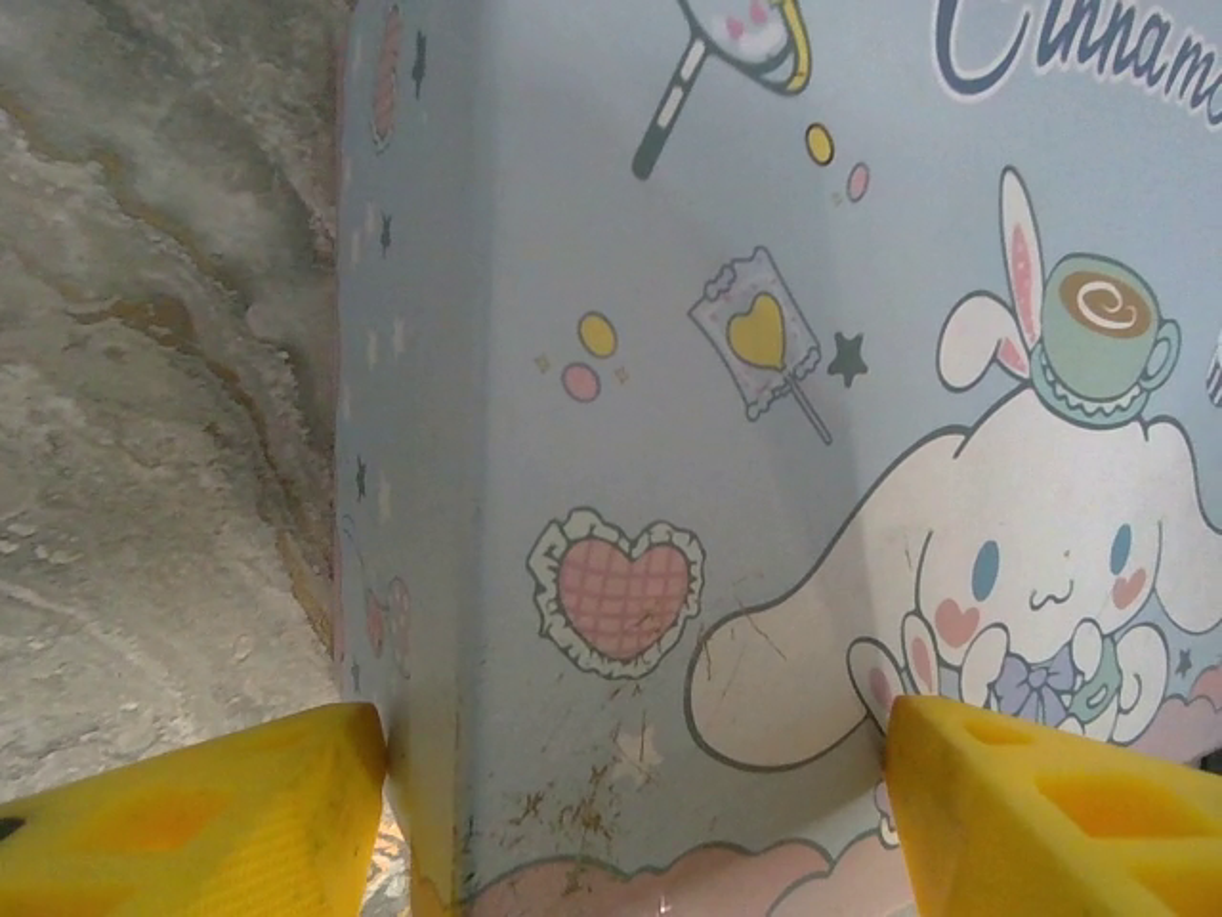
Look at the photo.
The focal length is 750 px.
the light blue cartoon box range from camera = 7.5 centimeters.
